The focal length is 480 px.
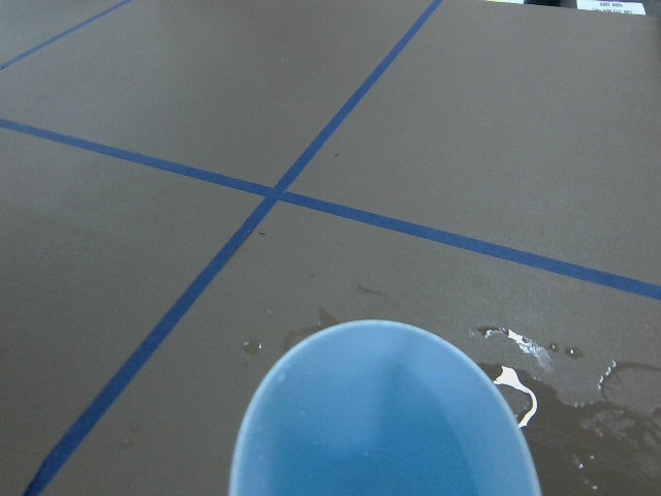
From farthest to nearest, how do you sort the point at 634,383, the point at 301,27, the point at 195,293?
the point at 301,27 > the point at 195,293 > the point at 634,383

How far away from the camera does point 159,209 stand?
0.334 metres

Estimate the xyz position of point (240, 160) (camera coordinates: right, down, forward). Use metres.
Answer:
(-0.070, -0.066, 0.368)

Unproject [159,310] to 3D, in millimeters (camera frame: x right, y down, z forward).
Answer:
(-97, 37, 271)

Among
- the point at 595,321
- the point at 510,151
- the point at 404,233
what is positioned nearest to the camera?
the point at 595,321

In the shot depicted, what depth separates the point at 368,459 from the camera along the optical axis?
0.560 ft

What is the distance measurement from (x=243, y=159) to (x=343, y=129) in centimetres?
8.5

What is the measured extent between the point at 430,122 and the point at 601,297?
0.194 meters

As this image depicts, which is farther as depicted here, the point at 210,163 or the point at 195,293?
the point at 210,163

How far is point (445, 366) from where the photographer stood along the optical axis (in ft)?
0.522

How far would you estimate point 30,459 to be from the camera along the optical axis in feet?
0.709

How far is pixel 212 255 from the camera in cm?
29.8

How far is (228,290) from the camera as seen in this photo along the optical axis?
0.913ft

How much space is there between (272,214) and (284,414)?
18.7 centimetres

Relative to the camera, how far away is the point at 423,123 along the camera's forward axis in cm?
38.6

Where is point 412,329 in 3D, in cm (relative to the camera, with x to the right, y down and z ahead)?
(2.7, 2.8, 15.9)

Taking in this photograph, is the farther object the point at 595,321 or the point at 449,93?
the point at 449,93

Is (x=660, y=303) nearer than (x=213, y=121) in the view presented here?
Yes

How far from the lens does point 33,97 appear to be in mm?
467

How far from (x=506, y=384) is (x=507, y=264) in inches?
3.08

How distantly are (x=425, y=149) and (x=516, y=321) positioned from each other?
16.1 centimetres

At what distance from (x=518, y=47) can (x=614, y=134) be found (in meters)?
0.160

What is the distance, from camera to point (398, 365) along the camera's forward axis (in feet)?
0.528
